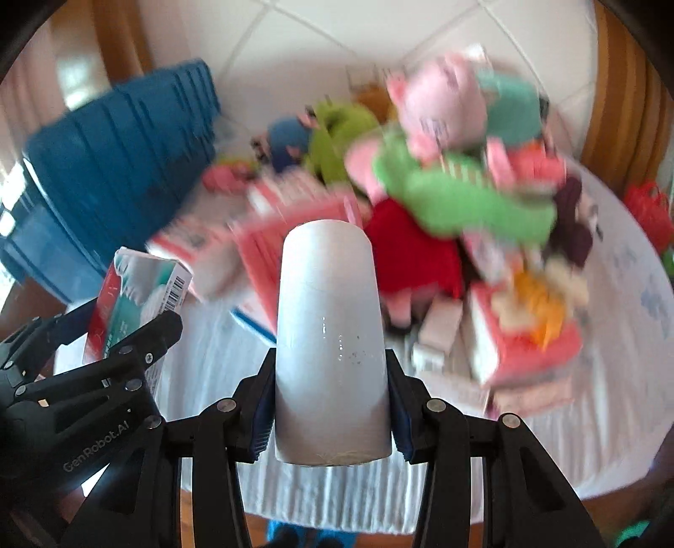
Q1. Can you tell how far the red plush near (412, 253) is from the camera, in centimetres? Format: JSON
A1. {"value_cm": 20.7}

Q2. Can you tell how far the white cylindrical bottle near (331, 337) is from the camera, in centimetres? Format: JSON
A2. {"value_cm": 9.1}

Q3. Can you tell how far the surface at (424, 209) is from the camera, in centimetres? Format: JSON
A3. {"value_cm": 19.7}

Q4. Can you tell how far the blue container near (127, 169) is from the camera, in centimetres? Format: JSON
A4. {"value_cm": 26.5}

